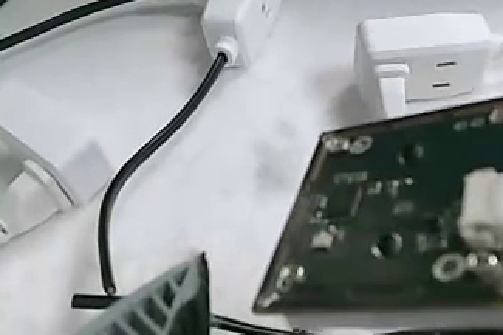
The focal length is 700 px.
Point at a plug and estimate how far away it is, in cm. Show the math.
Location: (420, 56)
Edge pixels: (354, 70), (492, 58)
Apparent span = sqrt((492 - 354)**2 + (70 - 58)**2) = 139 px
Real span ~ 4.9 cm
Distance from the camera = focal length * real span / apparent span = 700 * 4.9 / 139 = 24.7 cm
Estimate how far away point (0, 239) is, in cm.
24.1
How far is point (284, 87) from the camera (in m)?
0.276
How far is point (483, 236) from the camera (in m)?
0.100
